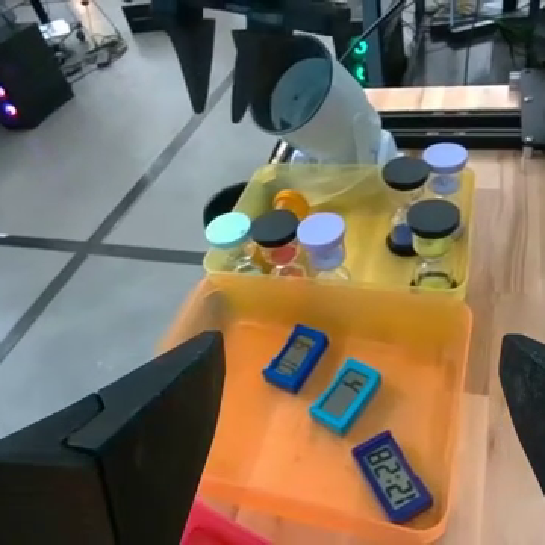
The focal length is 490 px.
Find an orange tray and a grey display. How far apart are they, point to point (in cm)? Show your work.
Orange tray: pixel (282, 468), depth ~ 39.5 cm
Grey display: pixel (386, 467), depth ~ 36.9 cm
Gap in the image plane ~ 8.2 cm
Depth gap = 39.5 - 36.9 = 2.6 cm
Total distance = sqrt(gap in the image plane**2 + depth gap**2) = sqrt(8.2**2 + 2.6**2) = 8.6 cm
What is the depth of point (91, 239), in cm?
214.5
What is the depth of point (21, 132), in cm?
309.6
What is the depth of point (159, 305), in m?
1.781
